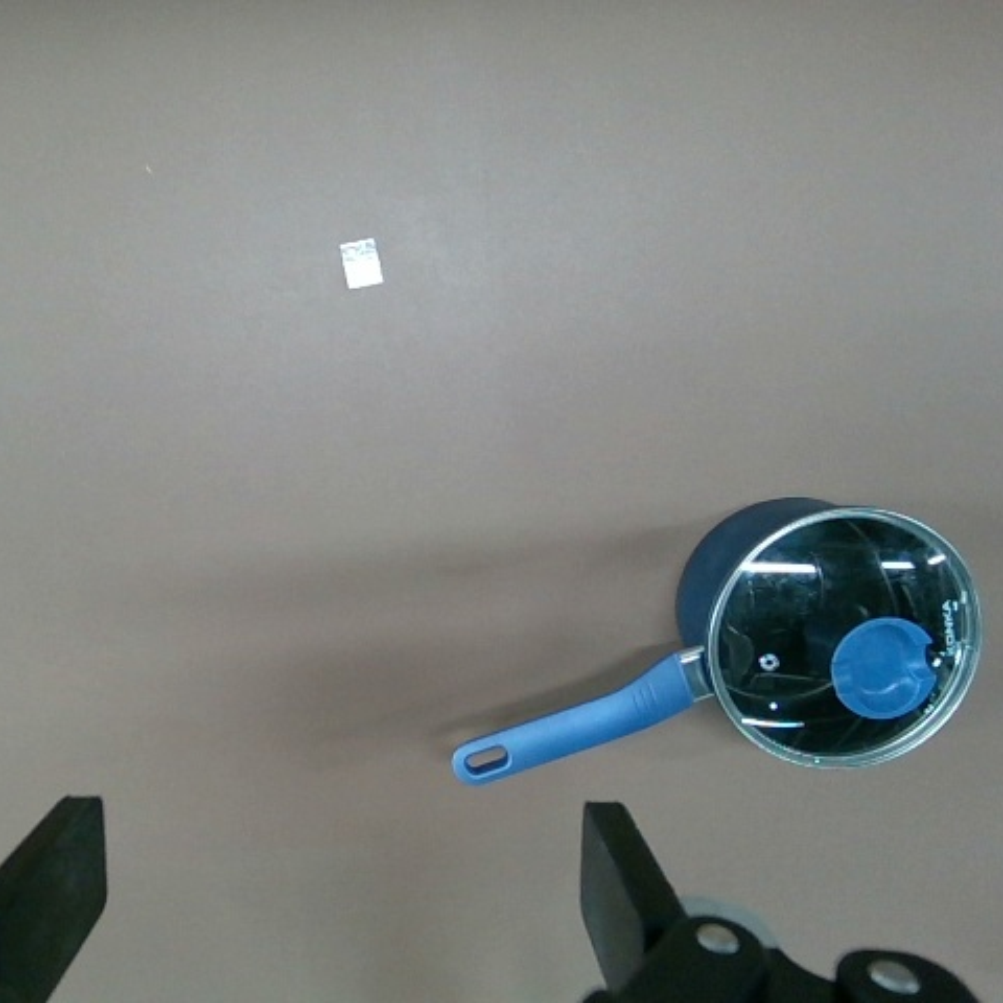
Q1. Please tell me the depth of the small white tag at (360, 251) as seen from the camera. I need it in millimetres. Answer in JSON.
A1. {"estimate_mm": 557}

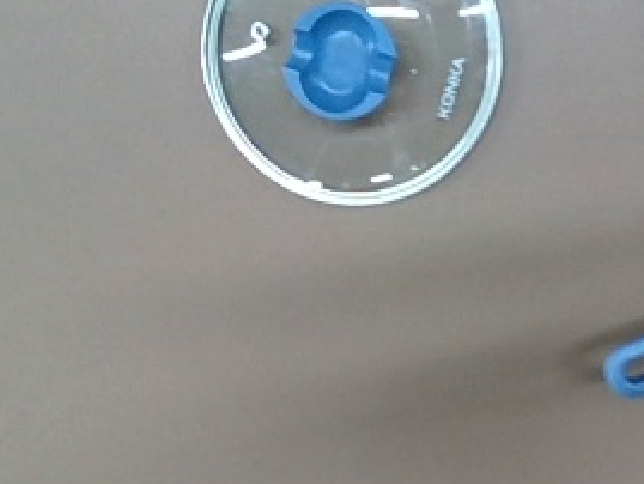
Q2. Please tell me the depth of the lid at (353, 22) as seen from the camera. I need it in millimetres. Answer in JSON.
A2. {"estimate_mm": 480}

